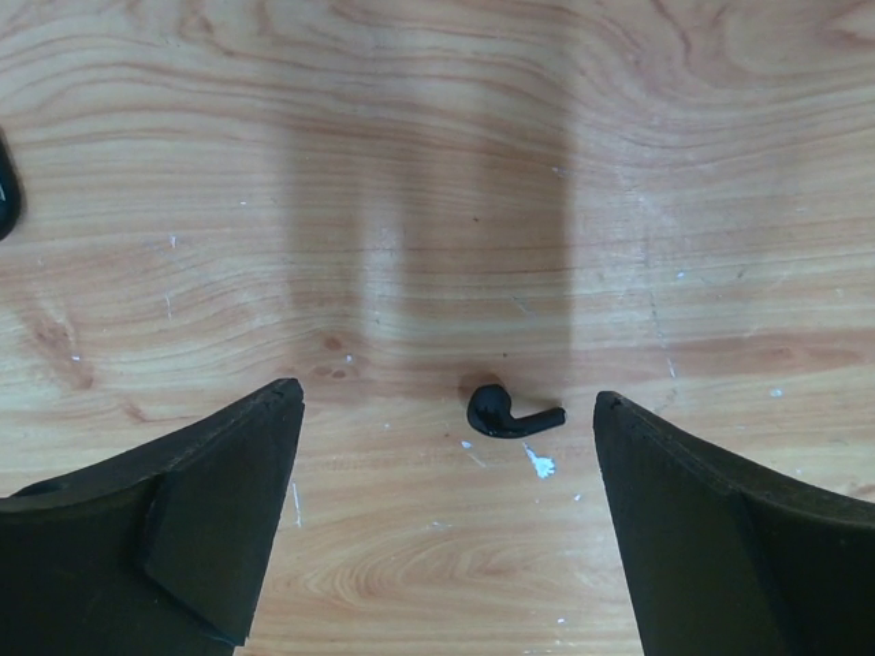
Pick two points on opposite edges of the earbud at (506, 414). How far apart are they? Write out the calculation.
True size ≈ 2.8 cm
Edges: (469, 401), (547, 430)
Apparent size = sqrt((547 - 469)^2 + (430 - 401)^2) = 83 px
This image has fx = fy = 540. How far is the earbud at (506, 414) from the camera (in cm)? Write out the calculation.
Distance = focal length * true size / apparent size = 540 * 2.8 / 83 = 18.2 cm
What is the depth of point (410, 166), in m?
0.146
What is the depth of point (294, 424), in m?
0.148
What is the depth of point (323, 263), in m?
0.160
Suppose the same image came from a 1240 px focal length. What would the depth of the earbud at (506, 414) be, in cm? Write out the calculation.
Distance = focal length * true size / apparent size = 1240 * 2.8 / 83 = 41.8 cm
